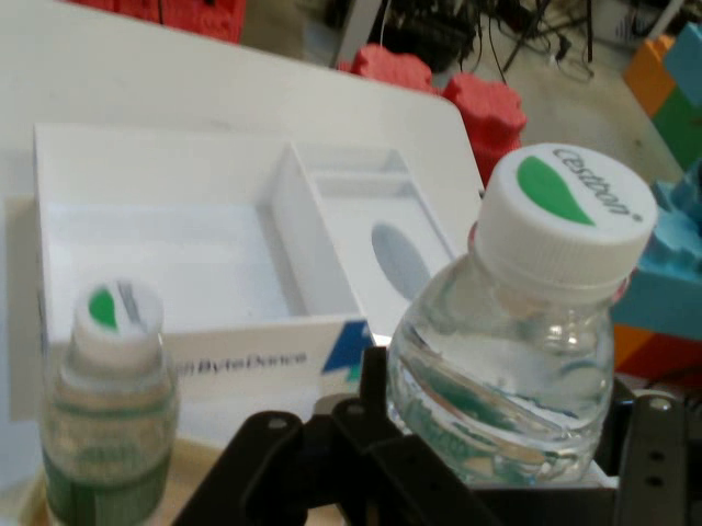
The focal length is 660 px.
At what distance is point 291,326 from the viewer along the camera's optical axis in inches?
16.64

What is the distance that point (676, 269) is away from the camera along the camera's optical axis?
3.980 ft

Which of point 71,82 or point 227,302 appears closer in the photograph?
point 227,302

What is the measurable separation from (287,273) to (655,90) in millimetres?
2243

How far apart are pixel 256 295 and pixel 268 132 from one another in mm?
228

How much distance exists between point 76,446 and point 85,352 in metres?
0.054

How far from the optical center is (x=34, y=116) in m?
0.602

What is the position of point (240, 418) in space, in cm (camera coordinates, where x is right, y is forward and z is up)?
(-7.6, 45.6, -10.7)

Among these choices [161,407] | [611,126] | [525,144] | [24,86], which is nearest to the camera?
[161,407]

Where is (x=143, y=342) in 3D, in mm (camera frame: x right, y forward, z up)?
(-78, 249, -30)

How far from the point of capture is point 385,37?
200.0cm

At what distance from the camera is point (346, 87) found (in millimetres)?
804

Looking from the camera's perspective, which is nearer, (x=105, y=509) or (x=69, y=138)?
(x=105, y=509)

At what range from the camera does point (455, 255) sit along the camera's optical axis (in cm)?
51.7

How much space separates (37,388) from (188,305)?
0.391 ft

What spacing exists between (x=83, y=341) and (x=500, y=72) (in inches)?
86.95

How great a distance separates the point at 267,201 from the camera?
0.607 metres

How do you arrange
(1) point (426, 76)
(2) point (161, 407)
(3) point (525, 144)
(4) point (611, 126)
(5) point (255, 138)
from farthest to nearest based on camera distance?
(4) point (611, 126)
(3) point (525, 144)
(1) point (426, 76)
(5) point (255, 138)
(2) point (161, 407)

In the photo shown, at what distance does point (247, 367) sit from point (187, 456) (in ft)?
0.219

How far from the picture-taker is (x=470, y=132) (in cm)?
98.0

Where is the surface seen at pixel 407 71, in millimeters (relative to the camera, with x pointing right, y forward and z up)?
(82, 975, 280)

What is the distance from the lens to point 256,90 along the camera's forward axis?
2.424 ft

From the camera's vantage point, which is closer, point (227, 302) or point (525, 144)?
point (227, 302)
